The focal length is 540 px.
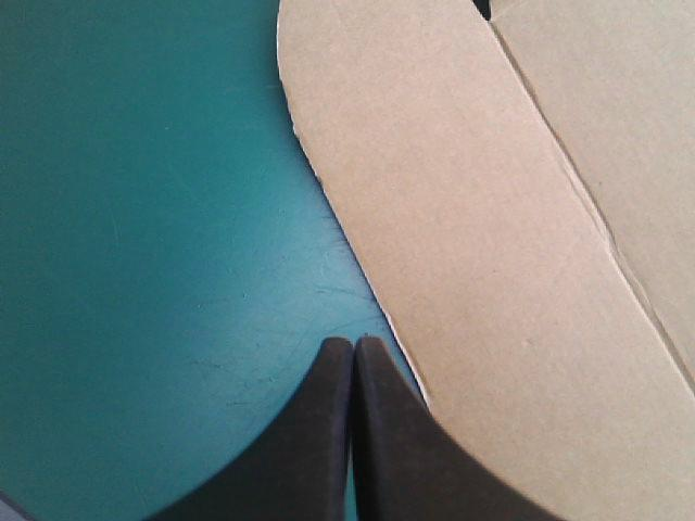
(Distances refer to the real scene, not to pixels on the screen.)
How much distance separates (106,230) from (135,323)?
0.047 metres

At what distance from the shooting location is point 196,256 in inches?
9.95

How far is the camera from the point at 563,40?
0.885 ft

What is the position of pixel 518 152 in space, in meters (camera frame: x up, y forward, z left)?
(0.040, 0.260, -0.083)

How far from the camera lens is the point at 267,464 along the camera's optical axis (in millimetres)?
71

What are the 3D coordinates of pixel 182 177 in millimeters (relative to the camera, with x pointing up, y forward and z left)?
(28, 260, 79)

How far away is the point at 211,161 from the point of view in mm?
261

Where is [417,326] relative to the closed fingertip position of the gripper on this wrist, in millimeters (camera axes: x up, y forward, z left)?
(-10, 125, -31)

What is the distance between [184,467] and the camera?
9.28 inches

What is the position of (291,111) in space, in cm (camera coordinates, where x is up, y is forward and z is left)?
(6.1, 26.5, 2.7)

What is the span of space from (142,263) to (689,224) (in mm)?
256

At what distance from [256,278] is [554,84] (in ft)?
0.568

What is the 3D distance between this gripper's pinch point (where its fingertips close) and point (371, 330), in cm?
12.5

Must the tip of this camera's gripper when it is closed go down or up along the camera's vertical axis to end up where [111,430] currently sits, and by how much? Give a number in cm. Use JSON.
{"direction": "down", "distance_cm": 5.4}

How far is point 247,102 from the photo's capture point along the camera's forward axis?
0.874 ft

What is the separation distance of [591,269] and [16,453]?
27.1 cm

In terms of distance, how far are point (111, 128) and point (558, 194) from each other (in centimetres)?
21.9

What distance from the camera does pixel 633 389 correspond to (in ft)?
0.794

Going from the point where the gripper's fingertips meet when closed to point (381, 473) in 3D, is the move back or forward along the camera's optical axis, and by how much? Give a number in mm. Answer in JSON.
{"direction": "back", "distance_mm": 53}

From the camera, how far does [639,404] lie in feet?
0.790

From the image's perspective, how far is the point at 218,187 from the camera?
25.9 cm

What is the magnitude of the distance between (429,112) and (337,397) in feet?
0.650
